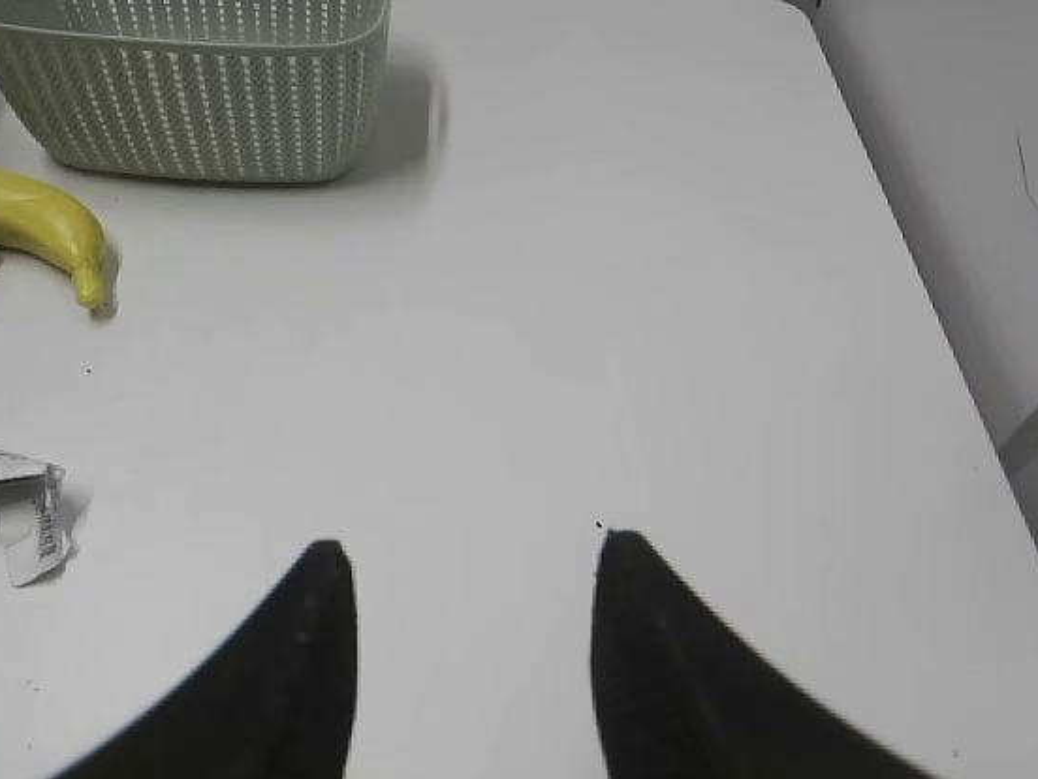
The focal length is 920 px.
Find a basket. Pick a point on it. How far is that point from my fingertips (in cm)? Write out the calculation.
Where the fingertips would meet: at (479, 610), depth ≈ 12.1 cm
Basket: at (170, 89), depth ≈ 45.0 cm
Forward = object depth − fingertip depth = 45.0 − 12.1 = 32.9 cm
Right of the fingertips ≈ -15.3 cm
Down from the fingertips ≈ -18.4 cm
Total distance = √(forward² + right² + down²) = √(32.9² + (-15.3)² + (-18.4)²) = 40.7 cm
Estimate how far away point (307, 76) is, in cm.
45.0
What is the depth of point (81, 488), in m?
0.389
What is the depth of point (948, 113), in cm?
52.1
